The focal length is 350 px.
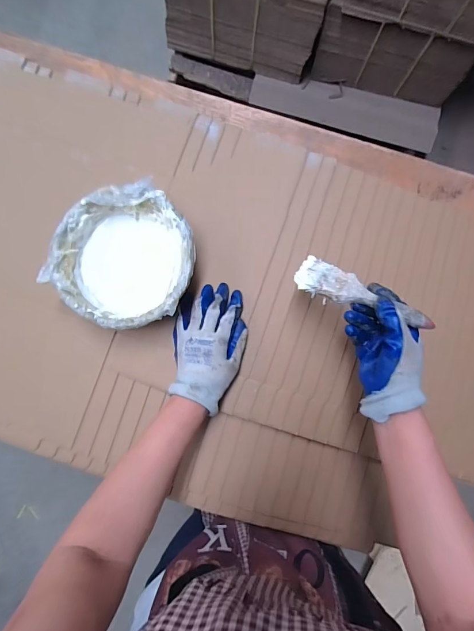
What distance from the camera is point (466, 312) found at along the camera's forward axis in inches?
22.66

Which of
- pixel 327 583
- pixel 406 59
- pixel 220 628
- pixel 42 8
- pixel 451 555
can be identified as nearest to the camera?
pixel 220 628

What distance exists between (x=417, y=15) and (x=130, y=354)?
1.24 meters

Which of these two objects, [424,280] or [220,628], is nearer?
[220,628]

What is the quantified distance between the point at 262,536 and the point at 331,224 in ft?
1.67

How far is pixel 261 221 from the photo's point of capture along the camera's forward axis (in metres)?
0.55

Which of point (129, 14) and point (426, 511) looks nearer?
point (426, 511)

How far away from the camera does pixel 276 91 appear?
4.389 ft

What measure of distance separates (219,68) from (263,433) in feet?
4.55

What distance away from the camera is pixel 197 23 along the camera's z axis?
1240 mm

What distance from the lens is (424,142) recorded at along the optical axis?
1352 millimetres

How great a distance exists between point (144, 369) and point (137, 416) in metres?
0.07

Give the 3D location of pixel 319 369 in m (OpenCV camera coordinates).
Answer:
(0.129, 0.085, 0.537)

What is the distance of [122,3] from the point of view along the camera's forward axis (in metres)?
1.52

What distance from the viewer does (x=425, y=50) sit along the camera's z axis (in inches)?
45.14

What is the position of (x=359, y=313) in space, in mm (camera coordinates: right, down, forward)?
(158, -2, 445)

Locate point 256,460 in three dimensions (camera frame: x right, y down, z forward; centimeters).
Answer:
(3.1, 22.6, 53.5)

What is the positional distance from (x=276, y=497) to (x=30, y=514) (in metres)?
1.24

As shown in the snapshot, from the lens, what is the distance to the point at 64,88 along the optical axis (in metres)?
0.61

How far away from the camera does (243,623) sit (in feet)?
0.78

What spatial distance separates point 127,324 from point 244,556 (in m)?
0.36

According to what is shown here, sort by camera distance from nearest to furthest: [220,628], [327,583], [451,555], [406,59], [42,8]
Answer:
1. [220,628]
2. [451,555]
3. [327,583]
4. [406,59]
5. [42,8]

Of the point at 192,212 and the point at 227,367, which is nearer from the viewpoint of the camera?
the point at 227,367
